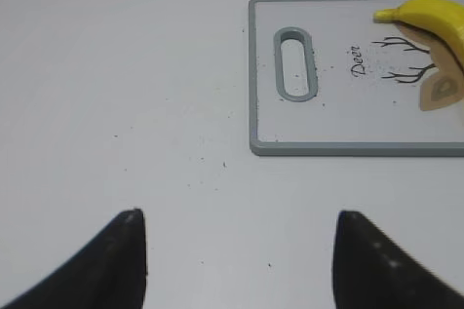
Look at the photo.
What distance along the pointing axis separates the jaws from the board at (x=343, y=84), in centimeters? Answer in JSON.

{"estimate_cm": 35.4}

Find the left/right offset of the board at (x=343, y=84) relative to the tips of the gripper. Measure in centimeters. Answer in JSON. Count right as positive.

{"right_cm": 10.7}

